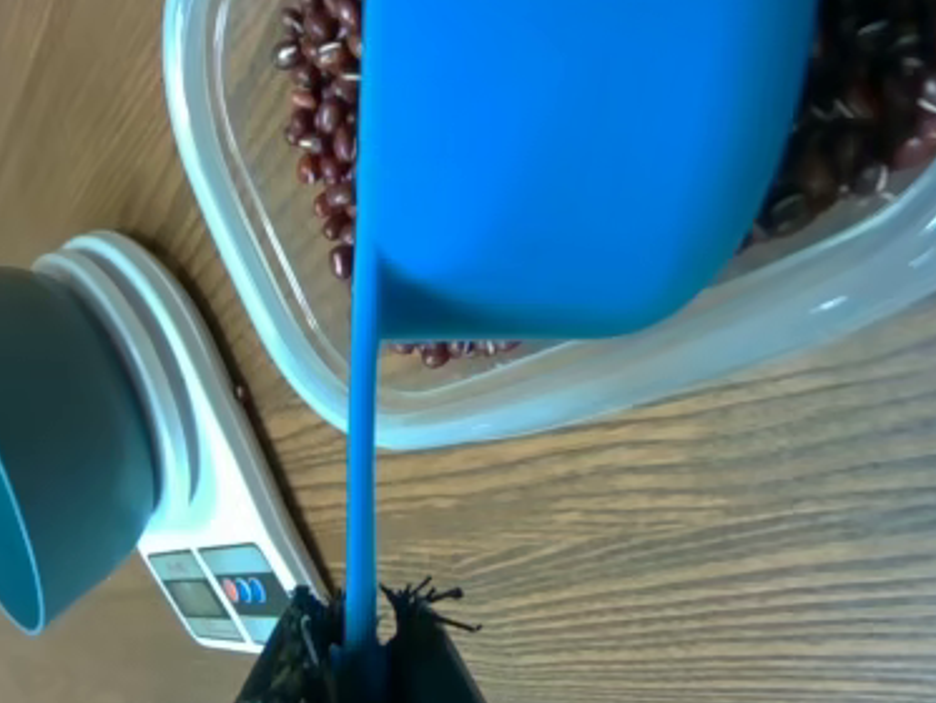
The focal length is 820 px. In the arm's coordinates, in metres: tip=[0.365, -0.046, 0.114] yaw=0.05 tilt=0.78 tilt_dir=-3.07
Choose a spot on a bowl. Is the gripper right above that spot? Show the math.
Bowl: pixel (16, 395)
Going straight down, the gripper lands at: (798, 331)
Gap right in the picture ≈ -0.229 m
Gap up in the picture ≈ -0.073 m
Picture right, in the arm's axes = (cos(yaw), sin(yaw)) = (cos(0.05), sin(0.05)) = (0.999, 0.050)
Picture up, in the arm's axes = (-sin(yaw), cos(yaw)) = (-0.050, 0.999)
Move = gap right × picture right + gap up × picture up = -0.229 × (0.999, 0.050) + (-0.073) × (-0.050, 0.999) = (-0.225, -0.084) m
New position = tip + move = (0.365, -0.046) + (-0.225, -0.084) = (0.140, -0.130) m
Distance to move = √((-0.225)² + (-0.084)²) = 0.240 m
Lined up (within 0.02 m)? 0.240 ≥ 0.02, so no
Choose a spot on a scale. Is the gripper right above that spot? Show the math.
Scale: pixel (222, 546)
Going straight down, the gripper lands at: (798, 331)
Gap right in the picture ≈ -0.216 m
Gap up in the picture ≈ -0.174 m
Picture right, in the arm's axes = (cos(yaw), sin(yaw)) = (cos(0.05), sin(0.05)) = (0.999, 0.050)
Picture up, in the arm's axes = (-sin(yaw), cos(yaw)) = (-0.050, 0.999)
Move = gap right × picture right + gap up × picture up = -0.216 × (0.999, 0.050) + (-0.174) × (-0.050, 0.999) = (-0.207, -0.185) m
New position = tip + move = (0.365, -0.046) + (-0.207, -0.185) = (0.158, -0.231) m
Distance to move = √((-0.207)² + (-0.185)²) = 0.278 m
Lined up (within 0.02 m)? 0.278 ≥ 0.02, so no
